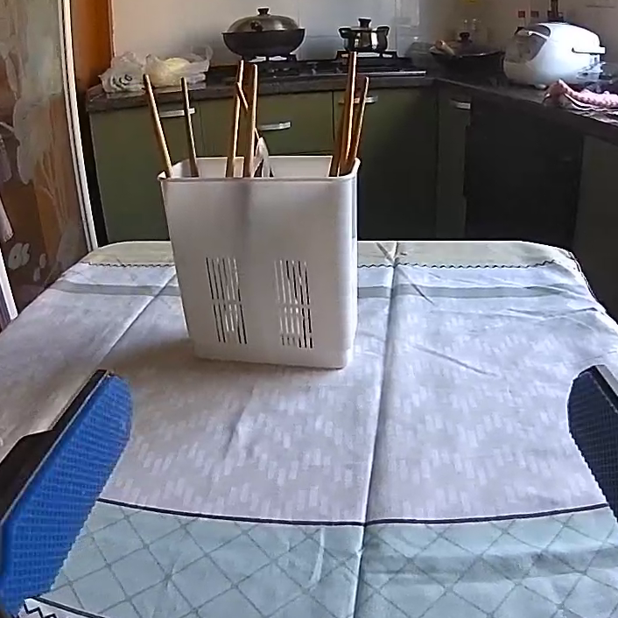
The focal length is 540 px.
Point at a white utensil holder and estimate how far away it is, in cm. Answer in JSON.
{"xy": [263, 249], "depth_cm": 38.5}
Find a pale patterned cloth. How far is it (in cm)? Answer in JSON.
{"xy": [375, 570], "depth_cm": 24.3}
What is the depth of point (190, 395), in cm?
38.8
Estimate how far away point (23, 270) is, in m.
1.117
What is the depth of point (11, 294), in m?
1.028
